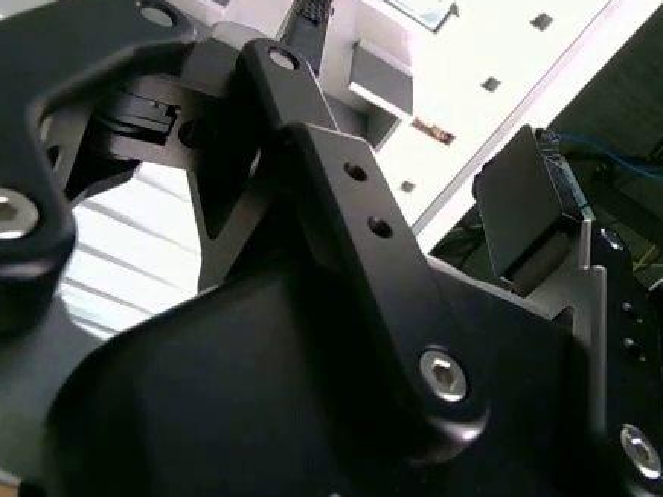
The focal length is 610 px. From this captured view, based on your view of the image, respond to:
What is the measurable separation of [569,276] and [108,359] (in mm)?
83

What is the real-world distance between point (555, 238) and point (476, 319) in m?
0.050

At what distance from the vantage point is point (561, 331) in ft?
0.320

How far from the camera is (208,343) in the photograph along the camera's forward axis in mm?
69

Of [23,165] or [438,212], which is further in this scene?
[438,212]

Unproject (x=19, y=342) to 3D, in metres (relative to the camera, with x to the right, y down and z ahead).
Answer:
(-0.033, 0.010, 0.066)

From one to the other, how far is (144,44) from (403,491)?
77 mm

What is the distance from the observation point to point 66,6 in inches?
3.76

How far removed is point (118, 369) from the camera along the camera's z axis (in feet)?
0.206

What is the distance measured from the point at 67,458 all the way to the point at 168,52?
0.225 ft

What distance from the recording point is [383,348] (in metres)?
0.069

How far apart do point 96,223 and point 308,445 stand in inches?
14.05

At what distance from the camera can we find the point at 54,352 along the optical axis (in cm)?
6.7

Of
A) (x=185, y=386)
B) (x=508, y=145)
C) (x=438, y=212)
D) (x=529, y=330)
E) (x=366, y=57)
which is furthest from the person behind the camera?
(x=438, y=212)

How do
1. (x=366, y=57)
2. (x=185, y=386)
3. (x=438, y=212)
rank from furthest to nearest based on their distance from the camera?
1. (x=438, y=212)
2. (x=366, y=57)
3. (x=185, y=386)

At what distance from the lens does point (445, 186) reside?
0.356 metres

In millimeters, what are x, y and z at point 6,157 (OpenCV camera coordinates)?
(-36, -10, 69)

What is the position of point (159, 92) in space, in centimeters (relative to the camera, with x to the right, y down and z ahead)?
(-2.9, -2.7, 10.4)

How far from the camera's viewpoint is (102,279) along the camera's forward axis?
0.431 m

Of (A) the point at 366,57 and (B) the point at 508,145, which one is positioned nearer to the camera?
(B) the point at 508,145

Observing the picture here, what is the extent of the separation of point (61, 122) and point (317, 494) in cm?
6.0

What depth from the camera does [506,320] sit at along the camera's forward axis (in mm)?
94
